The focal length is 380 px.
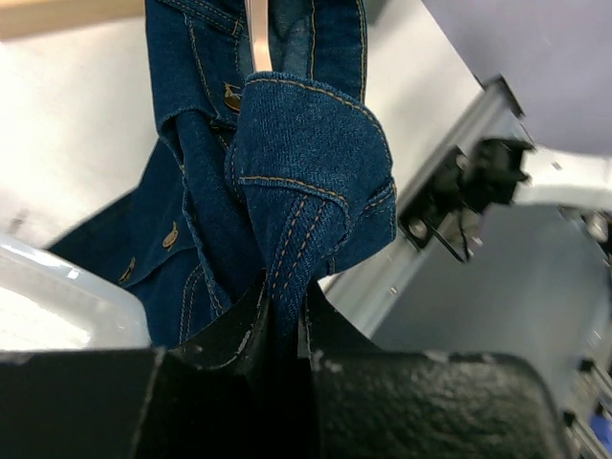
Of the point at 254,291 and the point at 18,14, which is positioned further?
the point at 18,14

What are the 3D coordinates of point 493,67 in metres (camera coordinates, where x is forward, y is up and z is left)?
(0.721, 0.322, -0.368)

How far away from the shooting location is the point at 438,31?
68.3cm

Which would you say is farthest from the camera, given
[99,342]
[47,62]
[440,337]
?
[440,337]

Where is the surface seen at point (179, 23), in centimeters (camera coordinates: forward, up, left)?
(21.5, 12.1, 7.2)

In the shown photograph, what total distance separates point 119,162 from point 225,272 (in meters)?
0.317

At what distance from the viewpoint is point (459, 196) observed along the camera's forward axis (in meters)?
0.541

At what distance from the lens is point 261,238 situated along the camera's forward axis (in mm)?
124

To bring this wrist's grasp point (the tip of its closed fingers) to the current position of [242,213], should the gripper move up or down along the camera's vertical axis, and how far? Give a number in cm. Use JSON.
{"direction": "up", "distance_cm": 2.5}

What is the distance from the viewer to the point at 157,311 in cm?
29.8

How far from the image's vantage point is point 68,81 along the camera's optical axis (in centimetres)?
39.2

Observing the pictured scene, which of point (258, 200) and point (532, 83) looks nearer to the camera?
point (258, 200)

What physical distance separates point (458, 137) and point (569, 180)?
24.0 cm

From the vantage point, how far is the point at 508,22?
0.655 metres

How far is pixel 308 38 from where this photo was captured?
0.578ft

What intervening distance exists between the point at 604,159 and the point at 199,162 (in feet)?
1.619

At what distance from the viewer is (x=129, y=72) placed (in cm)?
42.1

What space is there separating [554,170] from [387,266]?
241mm

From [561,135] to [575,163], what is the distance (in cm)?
32.9

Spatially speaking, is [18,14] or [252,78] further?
[18,14]

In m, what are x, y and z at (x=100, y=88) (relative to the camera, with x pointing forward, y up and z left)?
(0.405, 0.158, 0.221)

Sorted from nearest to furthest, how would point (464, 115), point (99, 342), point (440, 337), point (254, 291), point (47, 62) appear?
point (254, 291) < point (99, 342) < point (47, 62) < point (440, 337) < point (464, 115)

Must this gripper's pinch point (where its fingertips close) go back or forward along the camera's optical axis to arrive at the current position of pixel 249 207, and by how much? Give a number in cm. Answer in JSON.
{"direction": "back", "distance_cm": 2.0}

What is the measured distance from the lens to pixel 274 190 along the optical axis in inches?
4.72

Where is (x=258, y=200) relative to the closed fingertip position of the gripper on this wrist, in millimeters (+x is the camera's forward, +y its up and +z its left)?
(-26, 28, 10)

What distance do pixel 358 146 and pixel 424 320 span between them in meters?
0.496

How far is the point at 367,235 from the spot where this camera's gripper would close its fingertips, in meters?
0.036
